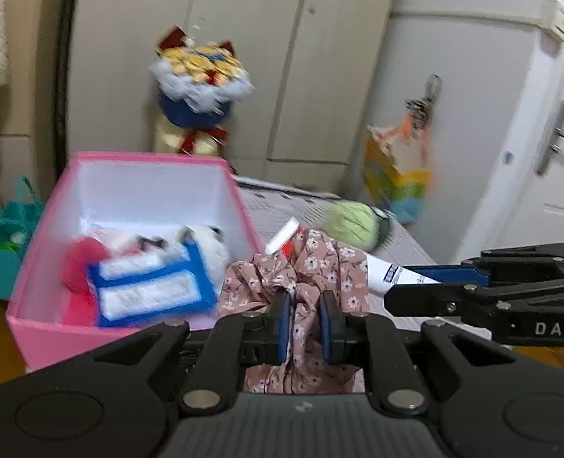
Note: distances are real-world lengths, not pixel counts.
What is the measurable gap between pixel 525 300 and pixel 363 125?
1.302m

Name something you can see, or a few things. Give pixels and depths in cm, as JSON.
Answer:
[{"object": "pink box", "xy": [206, 203], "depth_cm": 49.2}, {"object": "white plush toy", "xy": [208, 246], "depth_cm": 37.6}, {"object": "blue-and-white packet", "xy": [152, 284], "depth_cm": 31.4}]

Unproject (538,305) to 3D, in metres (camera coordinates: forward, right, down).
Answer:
(0.121, 0.112, 0.035)

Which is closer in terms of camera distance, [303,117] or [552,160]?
[552,160]

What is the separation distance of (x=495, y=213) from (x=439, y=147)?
262mm

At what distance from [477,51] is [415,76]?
0.289 m

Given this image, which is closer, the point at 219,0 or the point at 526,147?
the point at 526,147

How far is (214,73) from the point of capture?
791 mm

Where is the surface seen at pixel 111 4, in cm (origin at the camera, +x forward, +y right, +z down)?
(78.0, -51.4, -65.3)

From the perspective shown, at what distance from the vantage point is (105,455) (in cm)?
4.2

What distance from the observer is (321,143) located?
1.314 m

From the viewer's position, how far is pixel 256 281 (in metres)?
0.156

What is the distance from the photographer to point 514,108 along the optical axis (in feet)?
2.208

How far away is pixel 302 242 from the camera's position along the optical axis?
17.0cm

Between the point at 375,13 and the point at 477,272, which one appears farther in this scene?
the point at 375,13

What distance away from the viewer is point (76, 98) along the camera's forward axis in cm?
89.4

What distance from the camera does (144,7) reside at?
82.4cm

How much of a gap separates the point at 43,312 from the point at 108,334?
100mm
